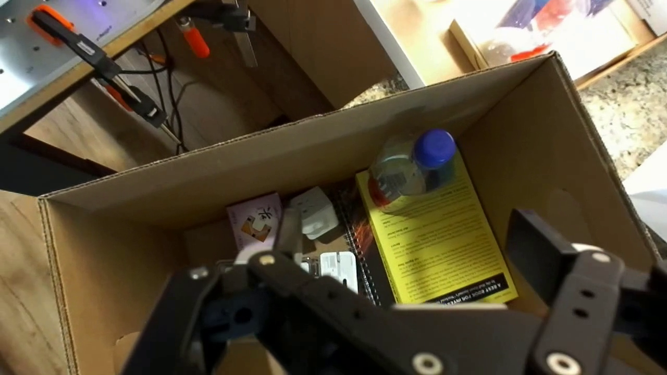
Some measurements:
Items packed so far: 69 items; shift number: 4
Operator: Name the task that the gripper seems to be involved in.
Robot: picking or placing items in a box
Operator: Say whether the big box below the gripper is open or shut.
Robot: The box is open at the top.
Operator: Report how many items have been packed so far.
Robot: 69 items
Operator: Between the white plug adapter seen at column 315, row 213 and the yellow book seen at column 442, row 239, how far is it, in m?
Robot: 0.163 meters
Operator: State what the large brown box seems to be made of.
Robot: corrugated cardboard
